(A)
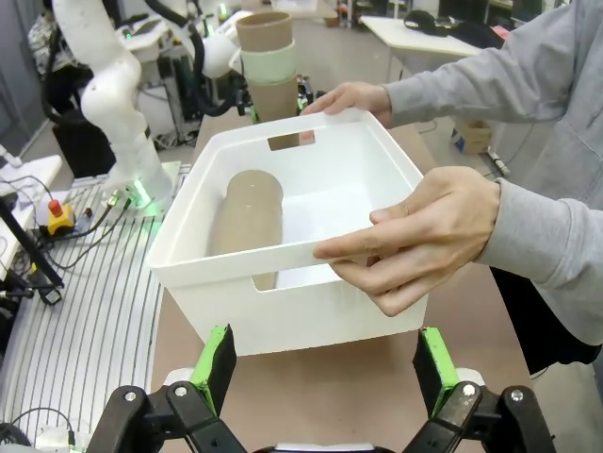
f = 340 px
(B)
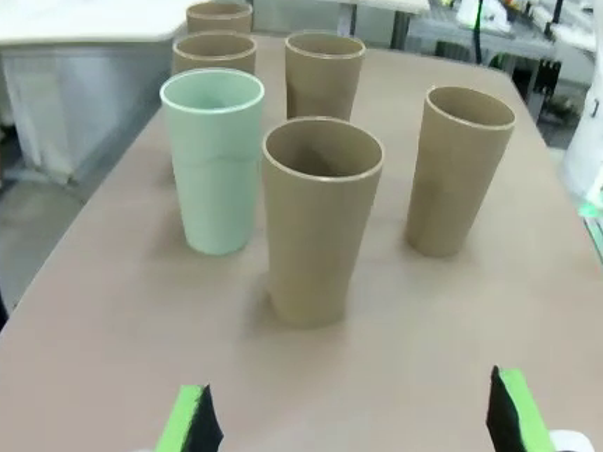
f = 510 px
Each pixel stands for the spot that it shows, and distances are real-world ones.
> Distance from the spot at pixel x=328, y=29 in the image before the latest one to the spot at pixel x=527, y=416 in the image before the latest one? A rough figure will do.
592 cm
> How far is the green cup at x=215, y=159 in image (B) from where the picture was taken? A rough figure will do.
42 cm
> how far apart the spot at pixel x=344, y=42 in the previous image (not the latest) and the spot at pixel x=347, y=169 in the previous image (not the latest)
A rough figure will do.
469 cm
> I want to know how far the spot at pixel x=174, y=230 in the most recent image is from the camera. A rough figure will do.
52 cm
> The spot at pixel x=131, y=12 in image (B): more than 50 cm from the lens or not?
yes
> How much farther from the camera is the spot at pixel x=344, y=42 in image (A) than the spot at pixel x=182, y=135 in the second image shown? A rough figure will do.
390 cm
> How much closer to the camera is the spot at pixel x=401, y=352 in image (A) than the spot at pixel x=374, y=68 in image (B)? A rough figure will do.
43 cm
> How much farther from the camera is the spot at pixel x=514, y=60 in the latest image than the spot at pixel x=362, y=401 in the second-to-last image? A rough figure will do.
194 cm
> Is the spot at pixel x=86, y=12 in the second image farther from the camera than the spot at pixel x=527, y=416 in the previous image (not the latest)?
yes
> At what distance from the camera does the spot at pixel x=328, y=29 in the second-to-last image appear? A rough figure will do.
483 cm
